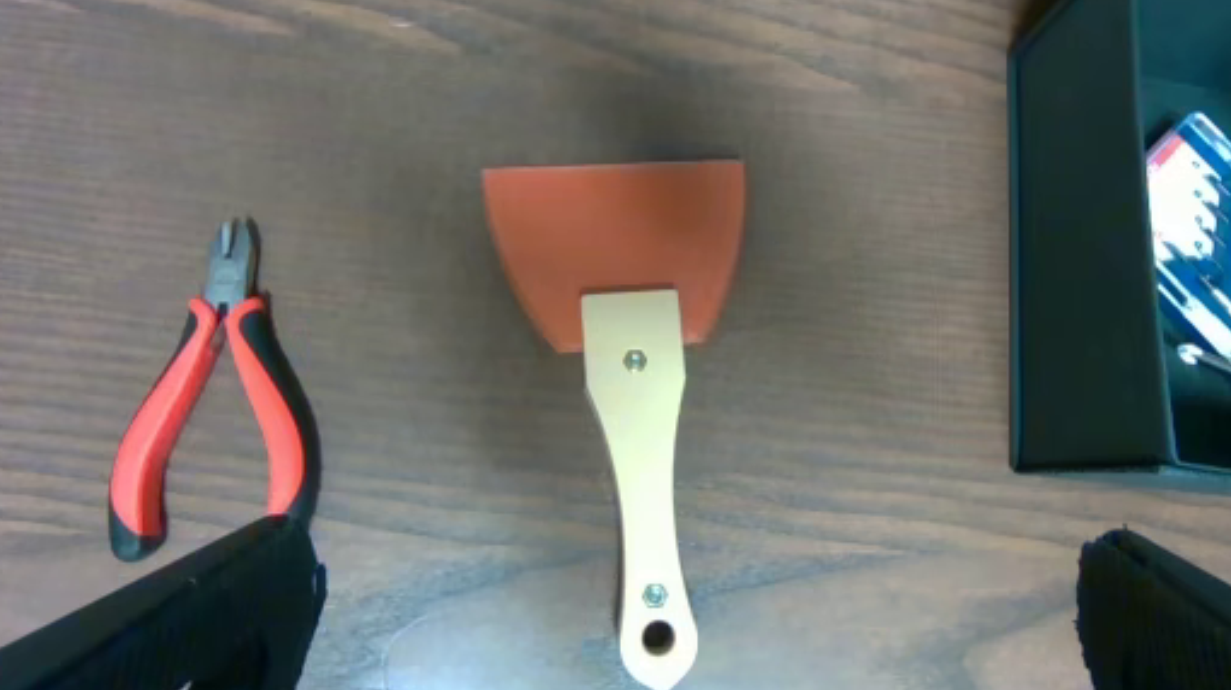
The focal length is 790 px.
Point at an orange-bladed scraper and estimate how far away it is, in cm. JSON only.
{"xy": [614, 232], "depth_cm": 28.2}
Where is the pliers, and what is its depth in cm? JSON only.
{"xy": [228, 305], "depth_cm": 25.6}
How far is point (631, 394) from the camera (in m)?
0.262
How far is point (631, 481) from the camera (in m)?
0.256
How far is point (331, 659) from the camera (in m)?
0.244
